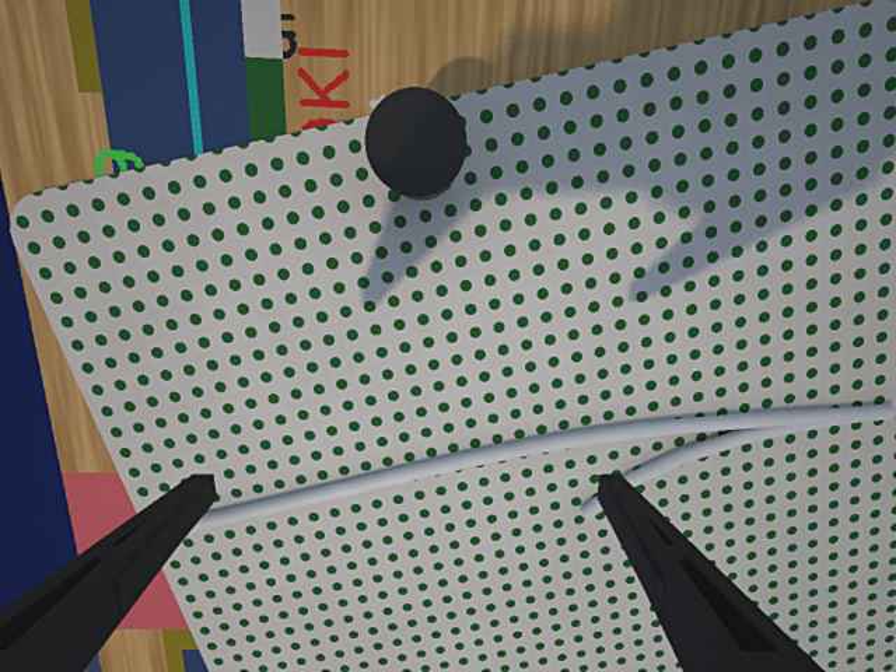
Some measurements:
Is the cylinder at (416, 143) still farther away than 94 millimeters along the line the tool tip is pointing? no
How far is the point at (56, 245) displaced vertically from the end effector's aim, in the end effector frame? You need 49 millimeters up.
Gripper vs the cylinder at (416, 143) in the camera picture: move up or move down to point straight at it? Move the hand up.
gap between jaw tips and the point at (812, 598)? Something like 233 millimeters.
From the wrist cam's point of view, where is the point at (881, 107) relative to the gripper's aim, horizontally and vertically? 162 millimeters right and 96 millimeters up in the gripper frame.
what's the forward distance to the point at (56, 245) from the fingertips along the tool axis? Still 76 millimeters.
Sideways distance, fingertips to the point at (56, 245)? Around 133 millimeters left.
